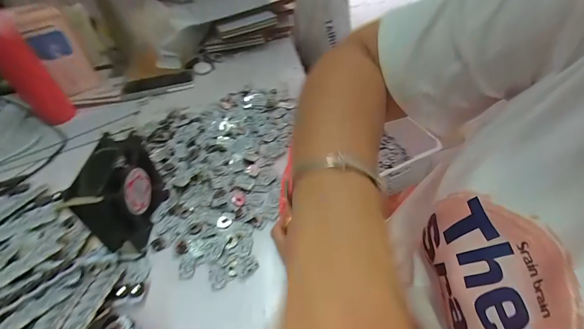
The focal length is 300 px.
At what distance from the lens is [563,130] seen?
0.178 meters

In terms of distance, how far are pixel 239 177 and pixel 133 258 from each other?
17.5cm

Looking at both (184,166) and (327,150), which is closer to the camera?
(327,150)

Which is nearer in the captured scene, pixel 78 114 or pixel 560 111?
pixel 560 111

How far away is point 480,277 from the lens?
0.664 feet

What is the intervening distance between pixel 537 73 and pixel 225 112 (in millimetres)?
466

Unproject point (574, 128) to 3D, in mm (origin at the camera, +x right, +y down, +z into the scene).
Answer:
(163, -21, 174)

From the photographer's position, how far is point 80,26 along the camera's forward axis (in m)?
0.777

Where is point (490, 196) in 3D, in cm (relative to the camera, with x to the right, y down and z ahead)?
(13.5, 2.1, 20.4)

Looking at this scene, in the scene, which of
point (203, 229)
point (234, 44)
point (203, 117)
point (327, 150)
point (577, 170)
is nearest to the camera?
point (577, 170)

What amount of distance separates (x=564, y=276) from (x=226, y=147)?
435 millimetres

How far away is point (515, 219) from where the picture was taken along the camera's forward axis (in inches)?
7.57

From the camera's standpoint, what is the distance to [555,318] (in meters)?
0.159

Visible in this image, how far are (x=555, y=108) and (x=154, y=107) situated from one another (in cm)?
65.4

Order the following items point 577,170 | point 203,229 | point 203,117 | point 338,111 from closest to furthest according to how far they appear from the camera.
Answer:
point 577,170, point 338,111, point 203,229, point 203,117

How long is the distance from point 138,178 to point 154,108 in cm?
30.1

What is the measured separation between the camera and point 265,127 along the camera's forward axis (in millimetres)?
535

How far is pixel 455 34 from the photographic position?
0.218 meters

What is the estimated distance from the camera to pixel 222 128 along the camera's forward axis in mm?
534

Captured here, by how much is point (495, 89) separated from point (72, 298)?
0.454 metres

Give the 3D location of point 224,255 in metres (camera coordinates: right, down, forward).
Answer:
(-0.084, 0.113, 0.374)

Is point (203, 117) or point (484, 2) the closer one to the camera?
point (484, 2)

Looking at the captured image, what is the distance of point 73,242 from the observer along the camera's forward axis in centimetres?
40.6
